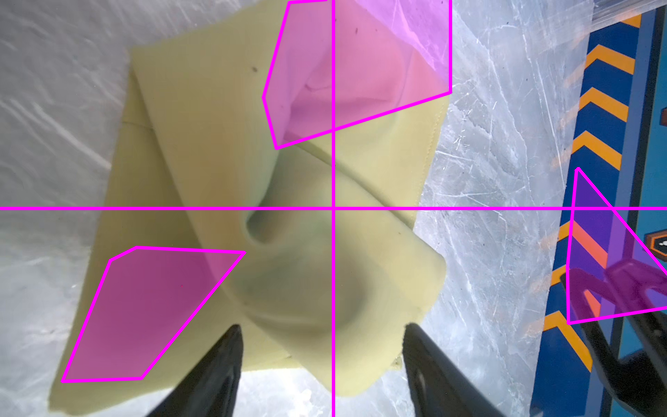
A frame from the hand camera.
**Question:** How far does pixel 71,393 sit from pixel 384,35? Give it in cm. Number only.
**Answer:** 22.6

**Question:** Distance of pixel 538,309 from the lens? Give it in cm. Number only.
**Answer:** 39.2

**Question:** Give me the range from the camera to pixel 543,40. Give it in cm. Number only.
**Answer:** 33.2

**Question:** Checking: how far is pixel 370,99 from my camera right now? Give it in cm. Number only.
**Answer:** 15.3

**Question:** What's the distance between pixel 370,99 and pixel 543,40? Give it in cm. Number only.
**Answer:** 36.7

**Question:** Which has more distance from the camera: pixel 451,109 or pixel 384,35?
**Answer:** pixel 451,109

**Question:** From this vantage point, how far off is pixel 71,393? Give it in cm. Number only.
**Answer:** 9.9

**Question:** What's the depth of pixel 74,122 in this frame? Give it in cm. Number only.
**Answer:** 10.3

